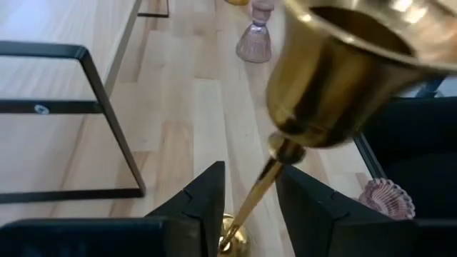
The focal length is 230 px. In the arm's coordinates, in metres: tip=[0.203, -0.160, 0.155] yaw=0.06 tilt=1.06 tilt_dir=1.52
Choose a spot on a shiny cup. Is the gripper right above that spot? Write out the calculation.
Shiny cup: at (339, 68)
Where the gripper would land: (209, 250)
Gap right in the image ≈ -0.001 m
Gap up in the image ≈ -0.014 m, ignoring height (the point only appears above the landing spot because of the viewpoint)
Image right, in the arm's axes = (cos(yaw), sin(yaw)) = (cos(0.06), sin(0.06)) = (0.998, 0.060)
Image up, in the arm's axes = (-sin(yaw), cos(yaw)) = (-0.060, 0.998)
Move = gap right × image right + gap up × image up = -0.001 × (0.998, 0.060) + (-0.014) × (-0.060, 0.998) = (0.000, -0.014) m
Target = tip + move = (0.203, -0.160) + (0.000, -0.014) = (0.203, -0.174) m
Length of the move = √(0.000² + (-0.014)²) = 0.014 m
Lined up (within 0.02 m)? 0.014 < 0.02, so yes
